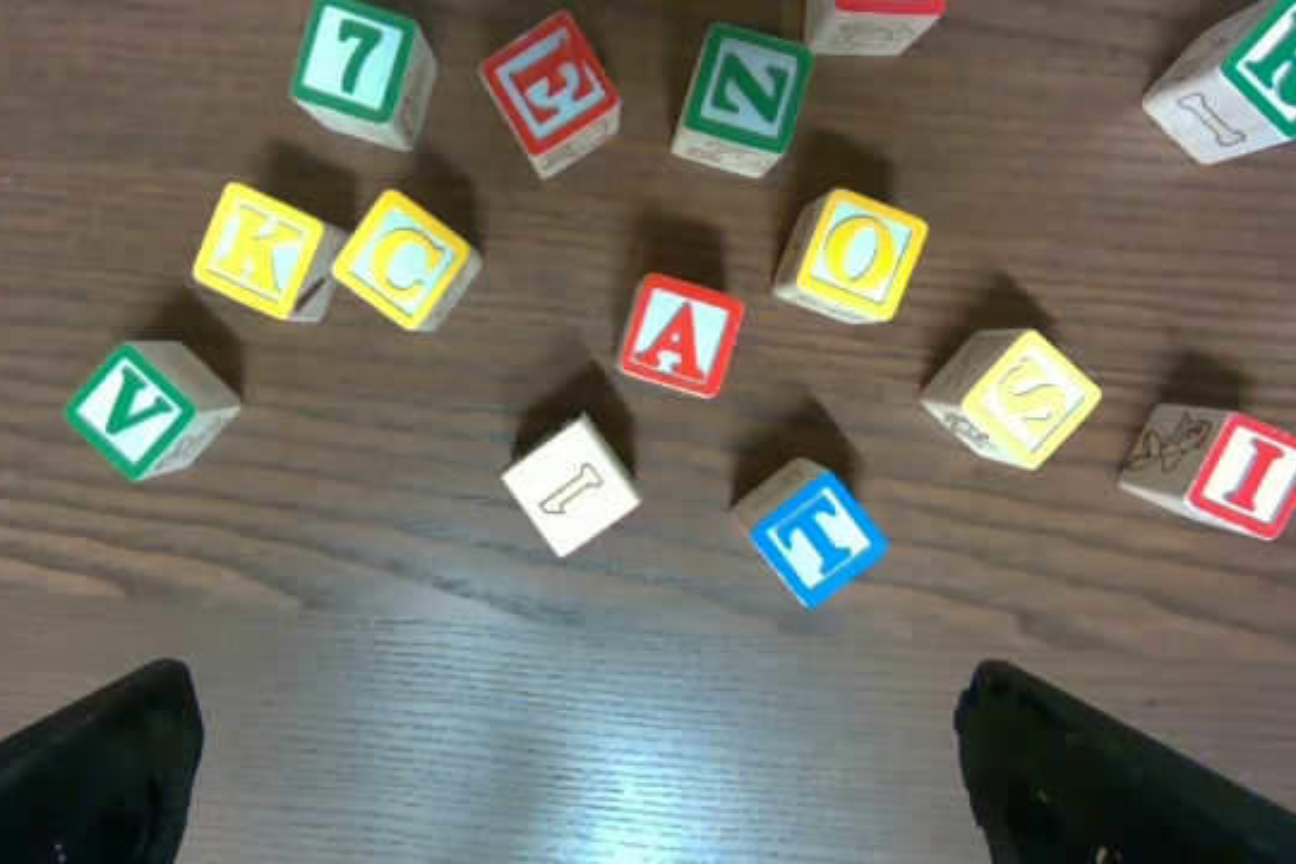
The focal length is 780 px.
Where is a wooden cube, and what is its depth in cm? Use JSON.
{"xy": [1215, 466], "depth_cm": 22.0}
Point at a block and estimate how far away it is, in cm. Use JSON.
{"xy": [152, 406], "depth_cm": 22.3}
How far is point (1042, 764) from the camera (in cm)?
7.9
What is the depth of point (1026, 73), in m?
0.238
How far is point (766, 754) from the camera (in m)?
0.263
